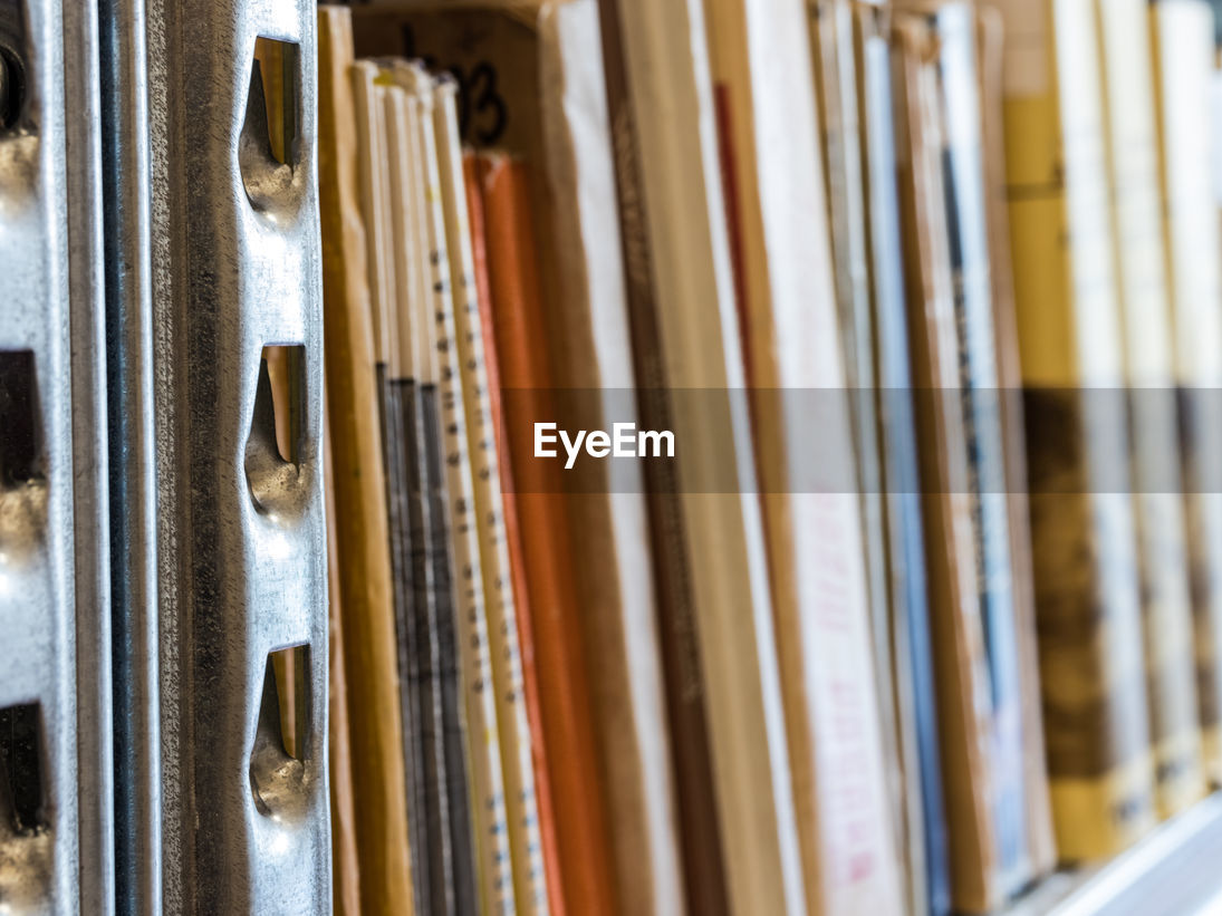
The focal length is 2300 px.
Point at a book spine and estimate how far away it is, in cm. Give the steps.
Position in the image: (898, 488)
Opposite edges: (863, 1), (927, 909)
Apparent size = √((927 − 863)² + (909 − 1)²) = 910 px
Real size ≈ 22.8 cm
Depth = focal length × real size / apparent size = 2300 × 22.8 / 910 = 57.6 cm
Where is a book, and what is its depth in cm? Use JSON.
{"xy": [855, 320], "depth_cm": 55.9}
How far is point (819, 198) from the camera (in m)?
0.542
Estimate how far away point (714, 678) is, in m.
0.505
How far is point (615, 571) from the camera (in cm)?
49.2
